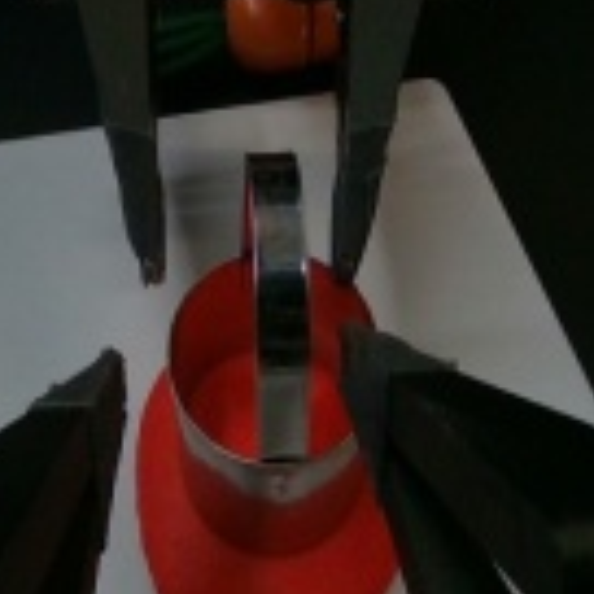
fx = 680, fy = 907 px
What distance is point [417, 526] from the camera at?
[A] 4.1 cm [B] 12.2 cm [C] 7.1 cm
B
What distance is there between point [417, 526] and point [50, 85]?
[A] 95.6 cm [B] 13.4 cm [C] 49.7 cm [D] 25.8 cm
D
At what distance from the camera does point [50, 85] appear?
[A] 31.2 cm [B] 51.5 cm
A
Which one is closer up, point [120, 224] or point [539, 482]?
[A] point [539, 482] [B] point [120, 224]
A
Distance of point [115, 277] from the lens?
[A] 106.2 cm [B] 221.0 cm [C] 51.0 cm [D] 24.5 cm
D
